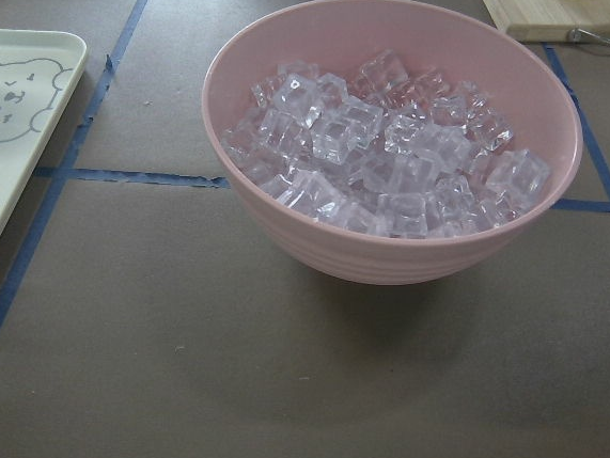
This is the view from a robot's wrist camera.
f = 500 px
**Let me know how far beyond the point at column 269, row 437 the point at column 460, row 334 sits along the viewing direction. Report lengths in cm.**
About 3.8cm

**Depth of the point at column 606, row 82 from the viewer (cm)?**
About 44.5cm

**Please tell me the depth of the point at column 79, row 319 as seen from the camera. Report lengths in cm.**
About 28.4cm

